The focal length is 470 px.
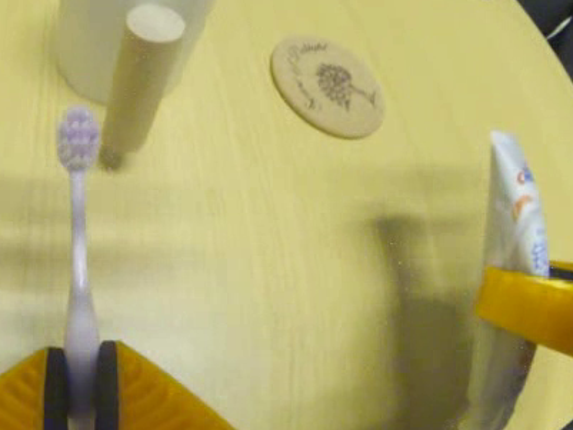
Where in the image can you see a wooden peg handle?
[140, 77]

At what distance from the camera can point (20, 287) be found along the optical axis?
0.588 feet

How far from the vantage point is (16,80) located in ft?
0.720

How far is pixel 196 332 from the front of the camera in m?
0.215

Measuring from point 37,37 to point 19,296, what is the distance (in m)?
0.189

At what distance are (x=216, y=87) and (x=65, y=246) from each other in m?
0.155

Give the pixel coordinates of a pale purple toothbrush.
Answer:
(79, 213)

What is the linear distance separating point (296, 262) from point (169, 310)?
80 mm

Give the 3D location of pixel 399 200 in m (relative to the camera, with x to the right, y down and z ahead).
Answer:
(0.084, -0.009, 0.327)

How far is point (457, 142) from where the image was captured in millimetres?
404

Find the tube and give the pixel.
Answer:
(510, 213)

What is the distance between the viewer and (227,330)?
0.223 m

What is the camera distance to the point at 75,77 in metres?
0.222

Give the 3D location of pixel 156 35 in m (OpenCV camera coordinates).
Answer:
(-0.042, -0.073, 0.147)

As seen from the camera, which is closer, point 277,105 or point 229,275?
point 229,275

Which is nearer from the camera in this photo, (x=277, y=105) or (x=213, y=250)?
(x=213, y=250)

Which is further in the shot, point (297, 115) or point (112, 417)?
point (297, 115)

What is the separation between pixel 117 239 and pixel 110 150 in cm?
5.8

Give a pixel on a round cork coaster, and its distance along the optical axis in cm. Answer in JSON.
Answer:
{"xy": [326, 87], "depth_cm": 33.7}

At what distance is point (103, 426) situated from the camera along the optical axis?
9.2cm

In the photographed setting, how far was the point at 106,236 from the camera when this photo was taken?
21.0 centimetres
